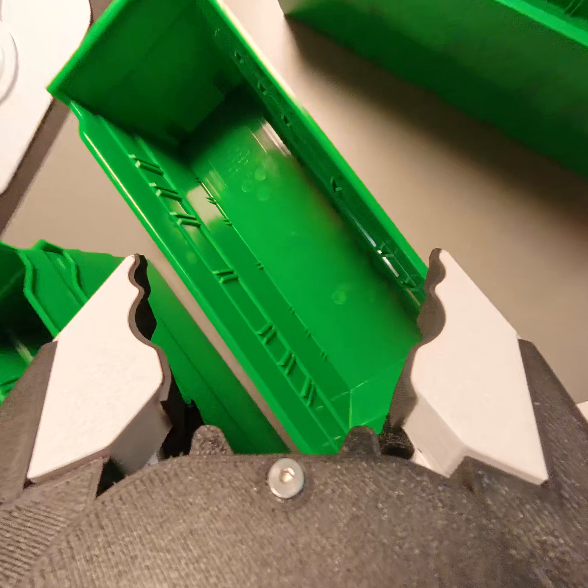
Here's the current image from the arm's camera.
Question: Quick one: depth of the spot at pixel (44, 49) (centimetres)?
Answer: ~26.0cm

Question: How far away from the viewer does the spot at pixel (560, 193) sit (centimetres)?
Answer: ~20.9cm

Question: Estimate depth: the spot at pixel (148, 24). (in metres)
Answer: ~0.155m

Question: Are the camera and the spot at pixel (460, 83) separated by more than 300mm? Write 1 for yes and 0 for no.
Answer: 0

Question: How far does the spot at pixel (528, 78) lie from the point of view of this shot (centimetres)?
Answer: ~14.6cm

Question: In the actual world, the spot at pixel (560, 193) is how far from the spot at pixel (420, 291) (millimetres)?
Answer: ~145mm

